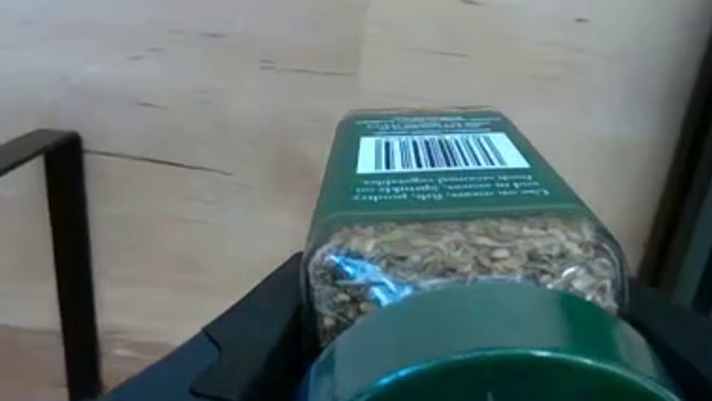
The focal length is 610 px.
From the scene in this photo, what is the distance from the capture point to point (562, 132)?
17.5 centimetres

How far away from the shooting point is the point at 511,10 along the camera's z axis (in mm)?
163

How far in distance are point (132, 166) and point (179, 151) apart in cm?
1.5

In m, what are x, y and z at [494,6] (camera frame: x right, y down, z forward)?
(0.038, -0.053, 0.163)

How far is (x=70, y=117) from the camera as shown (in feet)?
0.582

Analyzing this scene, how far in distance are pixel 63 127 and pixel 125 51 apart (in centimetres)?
2.9

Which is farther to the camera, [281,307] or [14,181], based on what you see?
[14,181]

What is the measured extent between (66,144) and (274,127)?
6.0 centimetres

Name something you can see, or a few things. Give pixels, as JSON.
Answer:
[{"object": "green-capped clear glass herb jar", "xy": [454, 241]}]

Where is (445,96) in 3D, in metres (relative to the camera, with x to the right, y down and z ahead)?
(0.026, -0.029, 0.172)

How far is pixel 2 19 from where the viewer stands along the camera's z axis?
168 mm

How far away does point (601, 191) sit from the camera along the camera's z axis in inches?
7.11

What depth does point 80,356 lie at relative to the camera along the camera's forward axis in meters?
0.205

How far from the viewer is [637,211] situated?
0.183 meters

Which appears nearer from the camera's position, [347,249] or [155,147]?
[347,249]

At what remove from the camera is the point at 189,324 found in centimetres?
20.0

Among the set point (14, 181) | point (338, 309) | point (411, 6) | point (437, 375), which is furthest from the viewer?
point (14, 181)
